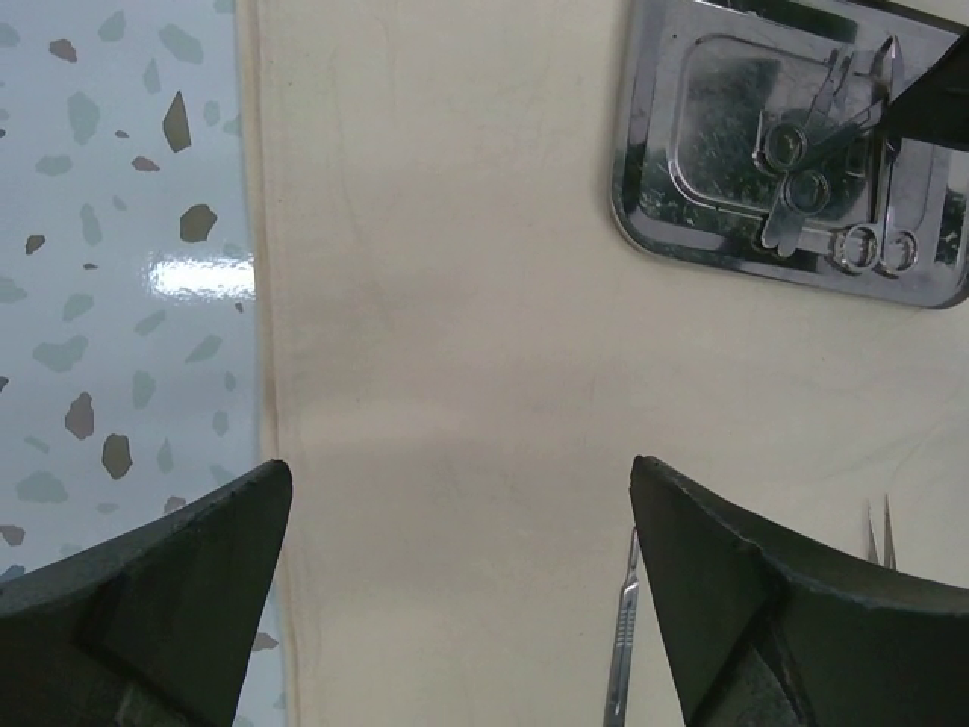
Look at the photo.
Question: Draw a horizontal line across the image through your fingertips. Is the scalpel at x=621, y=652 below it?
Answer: Yes.

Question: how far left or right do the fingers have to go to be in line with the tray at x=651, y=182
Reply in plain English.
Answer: Centering the tool tip on the tray at x=651, y=182 calls for a sideways translation of 3.7 in to the right.

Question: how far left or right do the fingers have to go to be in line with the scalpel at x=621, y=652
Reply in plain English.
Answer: Centering the tool tip on the scalpel at x=621, y=652 calls for a sideways translation of 3.1 in to the right.

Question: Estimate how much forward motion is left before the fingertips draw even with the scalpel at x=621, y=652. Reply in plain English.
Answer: For the fingertips to be even with the scalpel at x=621, y=652, the arm must advance 0.7 in.

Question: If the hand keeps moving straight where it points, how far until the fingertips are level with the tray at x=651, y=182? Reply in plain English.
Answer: In the gripper's forward direction, the gap from the tips to the tray at x=651, y=182 measures 7.9 in.

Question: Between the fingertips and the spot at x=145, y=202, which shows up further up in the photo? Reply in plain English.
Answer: The spot at x=145, y=202 is further up in the photo.

